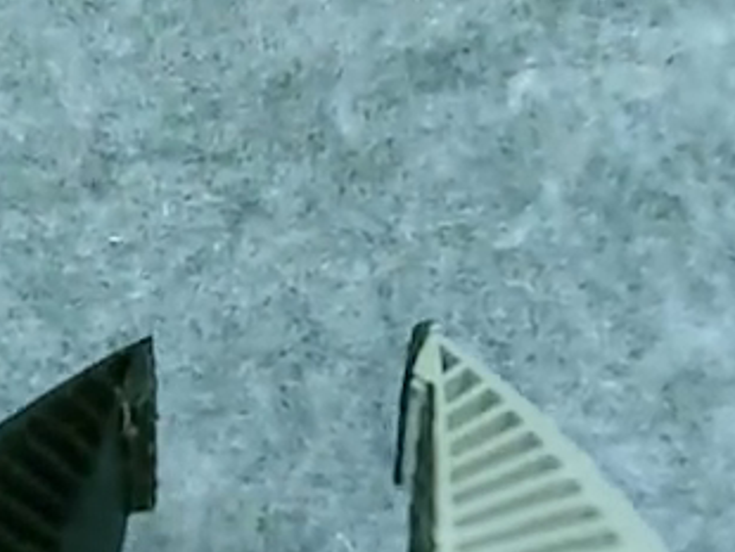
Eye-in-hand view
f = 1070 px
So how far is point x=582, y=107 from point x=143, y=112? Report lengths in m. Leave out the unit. 0.057
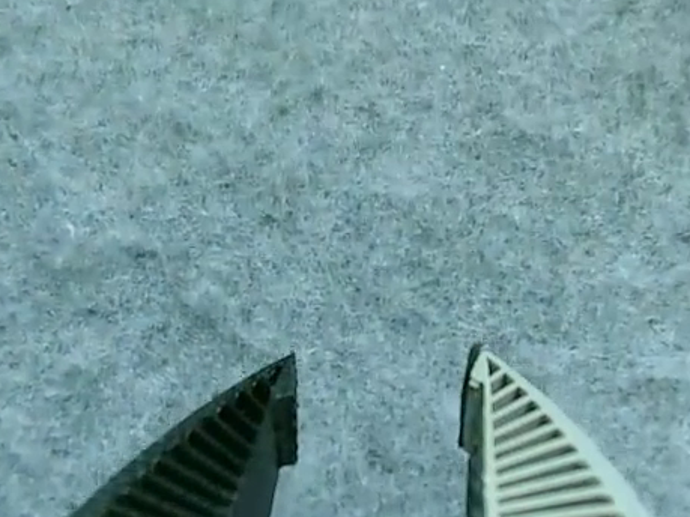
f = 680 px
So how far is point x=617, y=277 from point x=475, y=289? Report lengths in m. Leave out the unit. 0.034
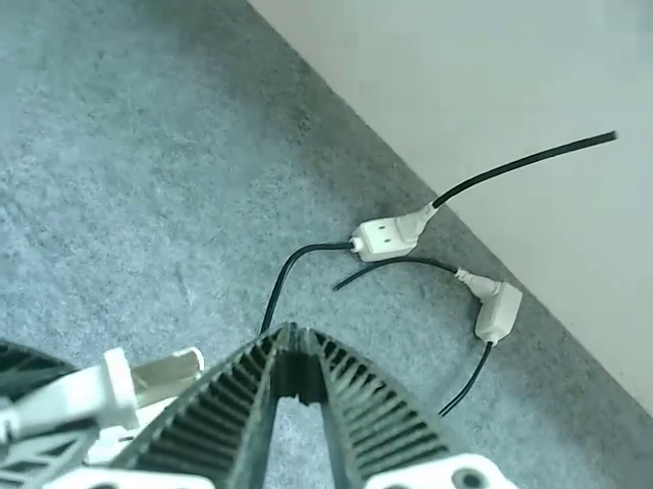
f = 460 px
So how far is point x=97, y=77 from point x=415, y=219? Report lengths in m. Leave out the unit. 0.256
